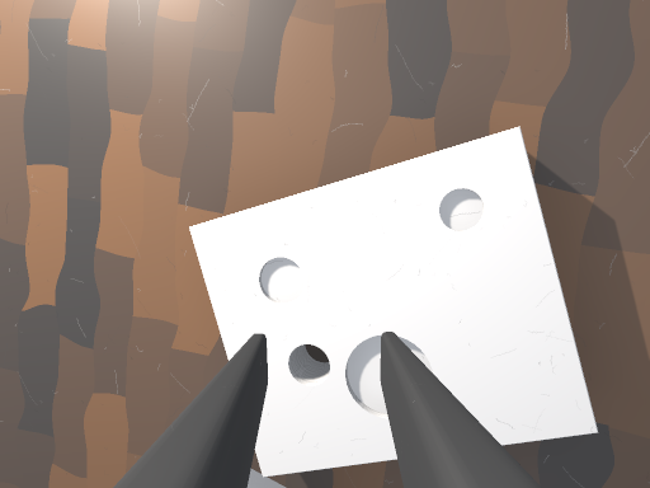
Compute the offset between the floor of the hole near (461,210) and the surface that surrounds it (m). 0.004
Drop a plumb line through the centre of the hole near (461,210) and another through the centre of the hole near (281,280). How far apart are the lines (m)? 0.098
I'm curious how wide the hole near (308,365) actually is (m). 0.023
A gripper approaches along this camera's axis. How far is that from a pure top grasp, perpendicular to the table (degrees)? 14
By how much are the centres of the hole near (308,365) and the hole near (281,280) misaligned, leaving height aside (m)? 0.048
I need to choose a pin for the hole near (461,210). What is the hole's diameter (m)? 0.020
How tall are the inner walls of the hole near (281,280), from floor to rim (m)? 0.003
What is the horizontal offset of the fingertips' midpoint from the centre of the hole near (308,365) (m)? 0.051
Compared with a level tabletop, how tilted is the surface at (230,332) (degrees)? 0
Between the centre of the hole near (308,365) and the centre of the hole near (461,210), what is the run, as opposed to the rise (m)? 0.112
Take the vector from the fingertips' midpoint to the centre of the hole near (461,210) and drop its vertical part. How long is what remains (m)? 0.062
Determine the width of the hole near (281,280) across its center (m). 0.025
